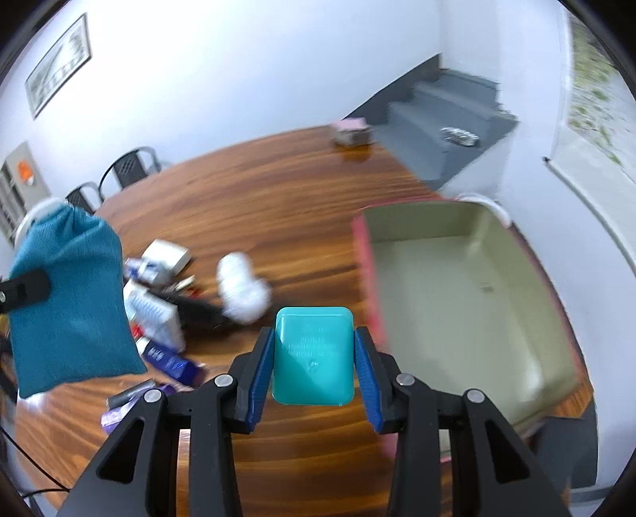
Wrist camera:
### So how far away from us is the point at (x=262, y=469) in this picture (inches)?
about 5.9 in

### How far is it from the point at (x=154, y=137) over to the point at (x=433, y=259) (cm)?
about 219.0 cm

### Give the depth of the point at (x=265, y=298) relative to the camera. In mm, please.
about 239 mm

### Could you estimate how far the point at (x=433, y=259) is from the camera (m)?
about 0.267 m

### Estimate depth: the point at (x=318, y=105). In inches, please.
about 59.7 in

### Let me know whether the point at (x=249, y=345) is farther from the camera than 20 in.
no

